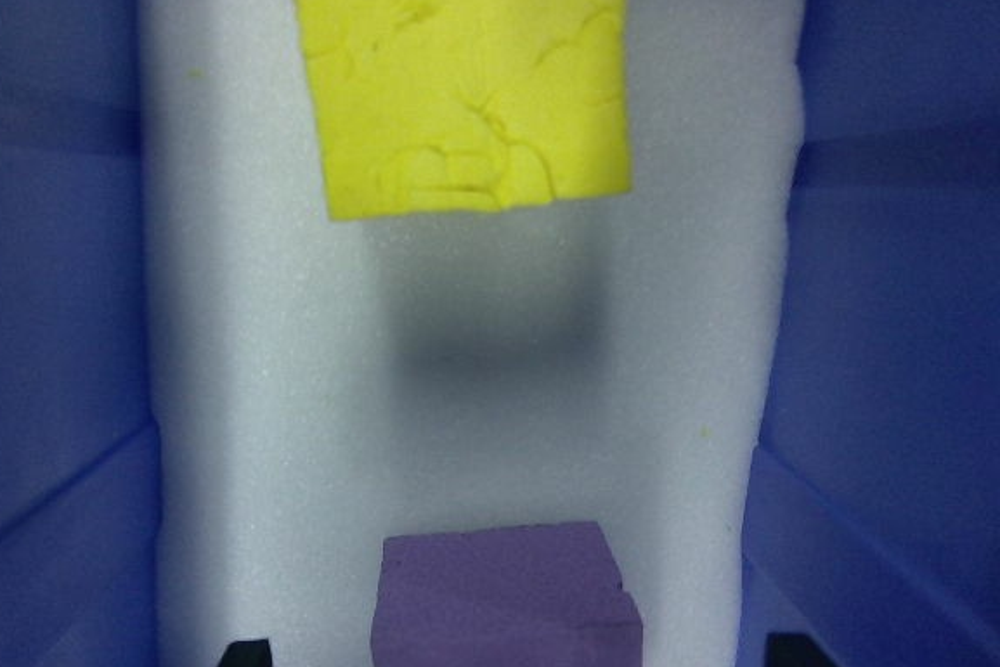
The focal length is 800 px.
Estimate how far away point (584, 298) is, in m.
0.217
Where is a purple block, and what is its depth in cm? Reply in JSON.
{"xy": [512, 647], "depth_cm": 18.4}
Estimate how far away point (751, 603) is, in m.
0.227
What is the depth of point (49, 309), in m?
0.172
